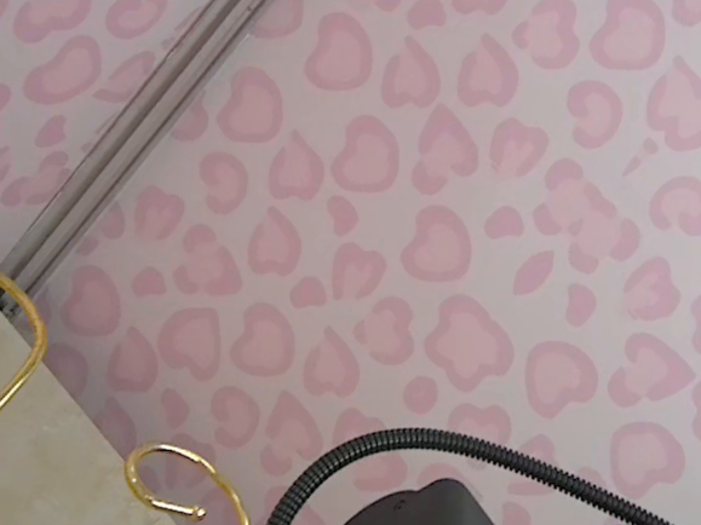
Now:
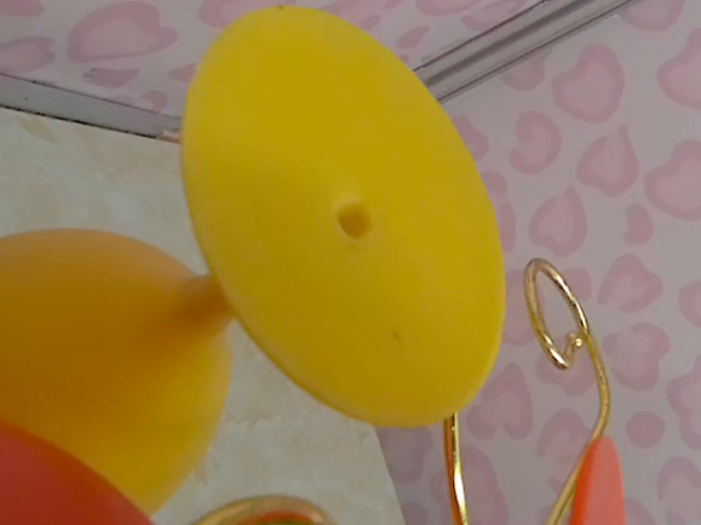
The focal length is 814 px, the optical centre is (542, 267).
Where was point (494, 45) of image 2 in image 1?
[146, 108]
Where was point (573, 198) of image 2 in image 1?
[276, 217]
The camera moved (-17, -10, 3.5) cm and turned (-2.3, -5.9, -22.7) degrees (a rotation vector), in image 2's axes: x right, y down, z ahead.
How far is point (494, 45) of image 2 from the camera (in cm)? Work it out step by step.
Same point in image 1: (146, 108)
Lens distortion: small, but non-square pixels can throw off triangulation
Depth ≈ 79.5 cm
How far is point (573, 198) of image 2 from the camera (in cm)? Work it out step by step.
Same point in image 1: (276, 217)
Lens distortion: small
Without the rotation = (276, 217) rotated by (2.3, 5.9, 22.7) degrees = (408, 106)
Shift in x = 408 − 573 = -165 px
Pixels from centre = 408 − 542 = -134 px
Depth = (focal length × move right − pixels from centre × move ahead) ÷ shift = (814 × (-17) − (-134) × 3.5) ÷ (-165) = (-13838 − (-469)) ÷ (-165) = -13369 ÷ (-165) = 81.0 cm
